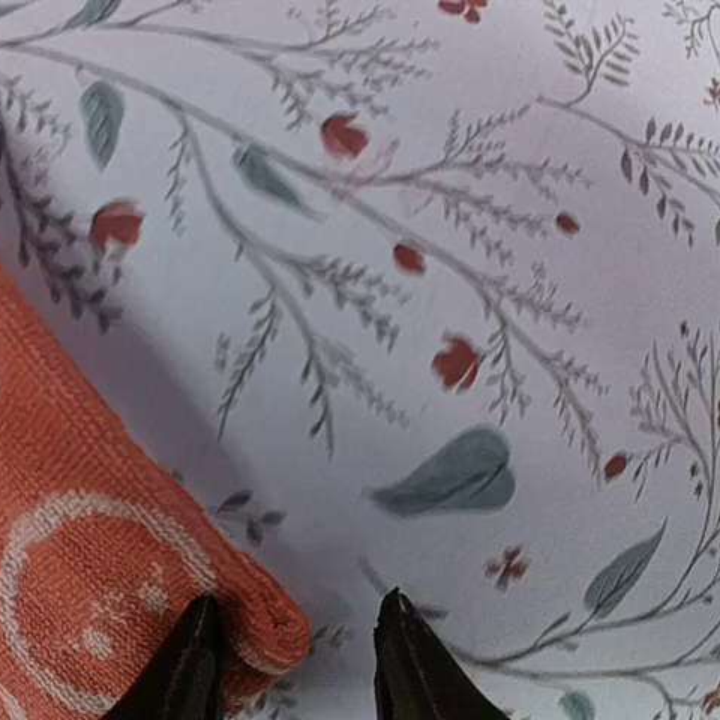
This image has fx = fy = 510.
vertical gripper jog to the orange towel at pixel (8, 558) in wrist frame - Up 14 mm.
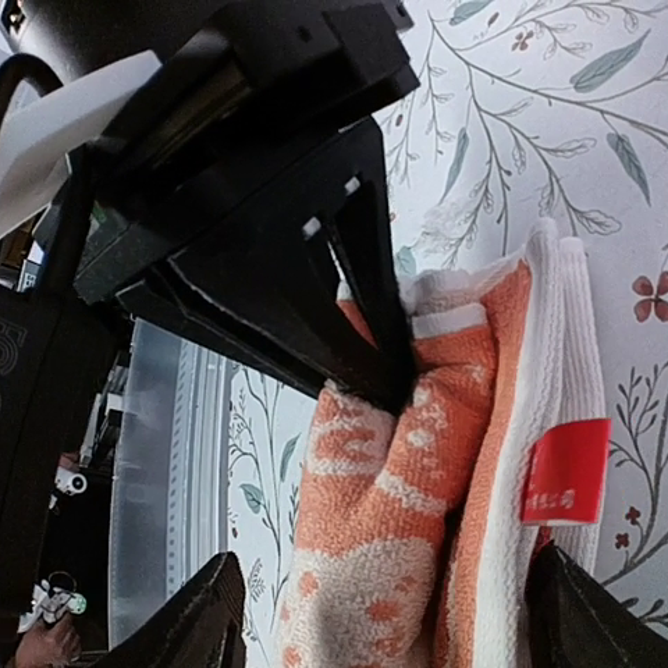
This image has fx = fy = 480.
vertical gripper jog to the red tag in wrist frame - Up 25 mm.
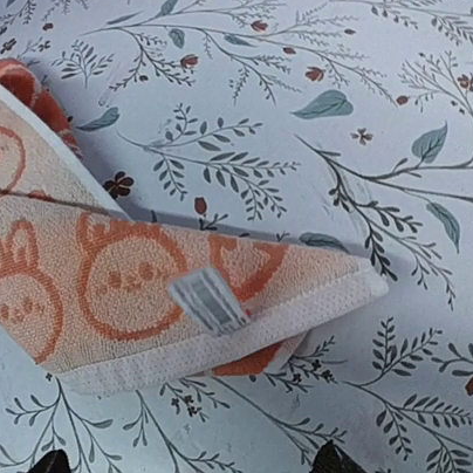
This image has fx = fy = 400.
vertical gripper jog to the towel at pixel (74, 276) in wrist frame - Up 10 mm.
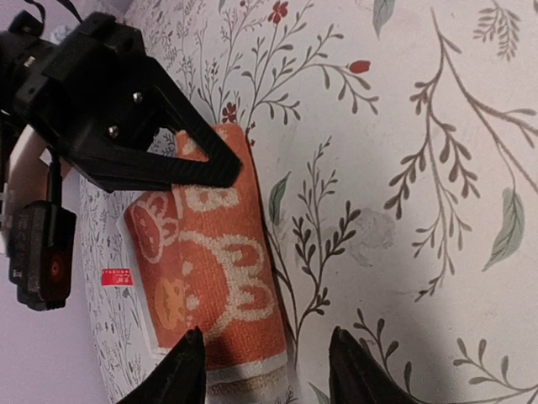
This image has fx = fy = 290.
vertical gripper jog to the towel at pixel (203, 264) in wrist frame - Up 11 mm.
